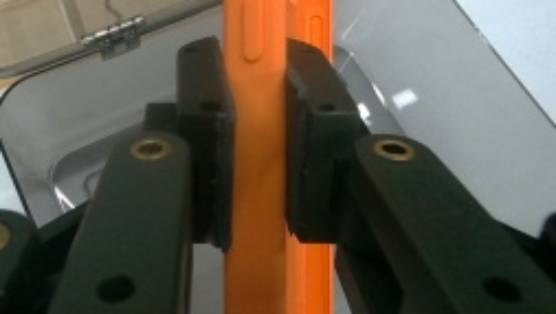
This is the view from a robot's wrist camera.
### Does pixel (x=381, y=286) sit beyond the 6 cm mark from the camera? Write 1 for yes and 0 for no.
1

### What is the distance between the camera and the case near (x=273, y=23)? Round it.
Around 10 cm

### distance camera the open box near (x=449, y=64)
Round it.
Around 28 cm

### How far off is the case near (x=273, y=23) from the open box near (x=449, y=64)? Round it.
Around 21 cm

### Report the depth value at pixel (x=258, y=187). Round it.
Around 10 cm

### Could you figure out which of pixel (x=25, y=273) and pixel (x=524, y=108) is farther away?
Pixel (x=524, y=108)

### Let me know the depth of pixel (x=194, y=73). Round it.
Around 10 cm

